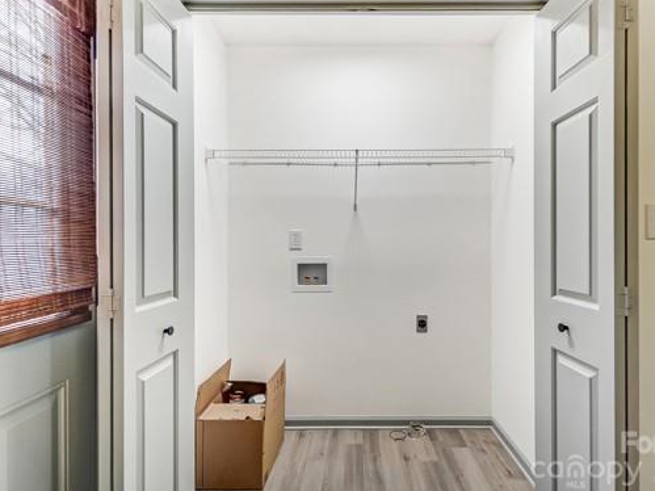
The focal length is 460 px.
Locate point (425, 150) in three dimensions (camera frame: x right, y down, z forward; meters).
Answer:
(0.67, -0.65, 3.07)

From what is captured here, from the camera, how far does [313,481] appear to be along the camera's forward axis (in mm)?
2443

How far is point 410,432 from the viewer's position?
3.01m

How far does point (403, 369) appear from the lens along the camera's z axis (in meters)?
3.11

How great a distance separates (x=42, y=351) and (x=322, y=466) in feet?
5.92

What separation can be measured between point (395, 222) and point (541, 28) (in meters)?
1.65

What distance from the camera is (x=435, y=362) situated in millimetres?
3101

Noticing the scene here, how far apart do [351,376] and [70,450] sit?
2004 mm

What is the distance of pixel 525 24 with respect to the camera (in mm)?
2446

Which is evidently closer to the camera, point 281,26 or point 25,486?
point 25,486

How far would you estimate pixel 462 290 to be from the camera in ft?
10.1

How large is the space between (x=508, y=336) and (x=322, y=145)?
173 cm

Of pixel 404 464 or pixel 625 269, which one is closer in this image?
pixel 625 269

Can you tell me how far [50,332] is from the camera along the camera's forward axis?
1265 mm

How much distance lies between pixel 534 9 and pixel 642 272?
1.01 meters

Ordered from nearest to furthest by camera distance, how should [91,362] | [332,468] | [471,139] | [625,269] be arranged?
[625,269]
[91,362]
[332,468]
[471,139]

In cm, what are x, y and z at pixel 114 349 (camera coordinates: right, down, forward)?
(-56, 28, 126)

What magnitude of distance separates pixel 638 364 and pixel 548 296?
40 cm

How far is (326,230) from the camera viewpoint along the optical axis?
10.3ft

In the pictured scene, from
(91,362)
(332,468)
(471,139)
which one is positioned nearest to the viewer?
(91,362)

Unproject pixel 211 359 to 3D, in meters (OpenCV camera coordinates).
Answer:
(-0.69, 0.68, 2.79)

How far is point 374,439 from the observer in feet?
9.63
